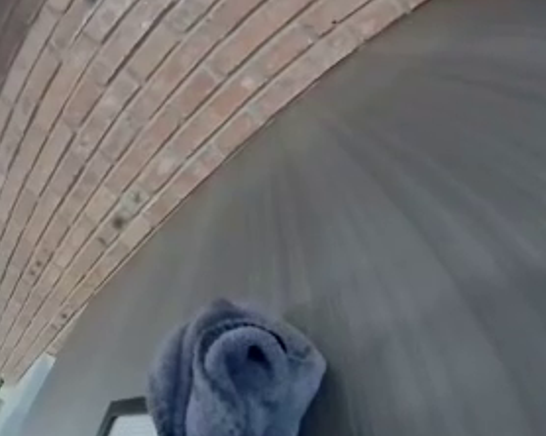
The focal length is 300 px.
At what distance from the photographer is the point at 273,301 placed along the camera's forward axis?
186 millimetres

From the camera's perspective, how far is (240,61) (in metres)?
0.578

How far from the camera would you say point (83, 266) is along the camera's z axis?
76.5 centimetres

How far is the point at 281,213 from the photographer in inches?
10.83

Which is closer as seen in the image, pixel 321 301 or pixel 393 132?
pixel 321 301

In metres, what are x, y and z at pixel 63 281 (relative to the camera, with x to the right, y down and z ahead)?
(-0.667, 0.176, 0.788)

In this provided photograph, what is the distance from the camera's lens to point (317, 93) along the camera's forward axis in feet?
1.725

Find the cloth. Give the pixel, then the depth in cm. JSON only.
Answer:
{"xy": [232, 383], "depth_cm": 9.4}

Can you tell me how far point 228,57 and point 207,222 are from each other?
35.5 cm

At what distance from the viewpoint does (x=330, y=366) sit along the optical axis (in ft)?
0.398

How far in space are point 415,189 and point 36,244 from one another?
96.1 centimetres

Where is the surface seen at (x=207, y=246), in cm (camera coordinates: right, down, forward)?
(-7.8, 3.3, 35.1)

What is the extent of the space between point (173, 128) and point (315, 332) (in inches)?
23.25

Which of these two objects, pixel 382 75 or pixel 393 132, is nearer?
pixel 393 132

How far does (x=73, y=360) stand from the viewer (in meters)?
0.446

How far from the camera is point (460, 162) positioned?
167mm

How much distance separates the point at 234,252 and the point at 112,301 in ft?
1.317

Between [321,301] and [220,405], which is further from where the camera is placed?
[321,301]
